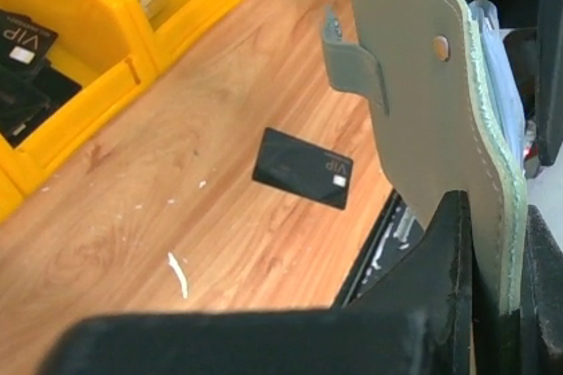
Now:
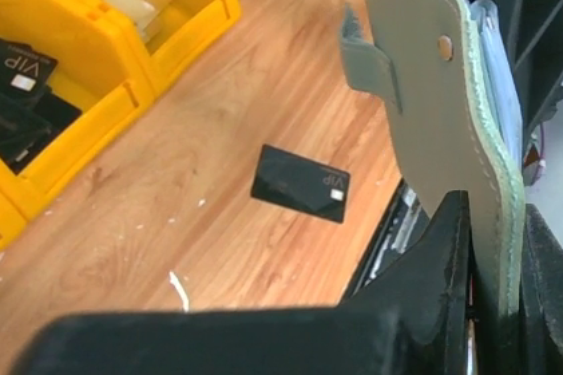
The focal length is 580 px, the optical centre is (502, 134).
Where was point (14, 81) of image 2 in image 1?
[12, 53]
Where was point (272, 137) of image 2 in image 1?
[275, 120]
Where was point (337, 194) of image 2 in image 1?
[340, 180]
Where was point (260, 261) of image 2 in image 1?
[260, 246]
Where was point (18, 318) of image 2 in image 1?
[12, 295]
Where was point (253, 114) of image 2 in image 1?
[256, 96]
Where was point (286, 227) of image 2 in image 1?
[288, 211]
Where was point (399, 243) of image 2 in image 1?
[400, 231]
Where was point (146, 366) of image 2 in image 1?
on the gripper
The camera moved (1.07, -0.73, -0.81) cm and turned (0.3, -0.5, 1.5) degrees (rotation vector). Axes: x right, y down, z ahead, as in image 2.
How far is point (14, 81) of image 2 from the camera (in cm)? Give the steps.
In image 1: (12, 53)
Lens distortion: too large to triangulate
Depth ≈ 39.1 cm
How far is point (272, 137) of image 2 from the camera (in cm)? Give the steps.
In image 1: (275, 120)
Lens distortion: small
Corrected for the turn = (275, 120) rotated by (-0.3, 0.5, -1.5) degrees = (281, 129)
Disparity in x = 281 − 272 = 9 px, too small to triangulate
Depth ≈ 51.7 cm
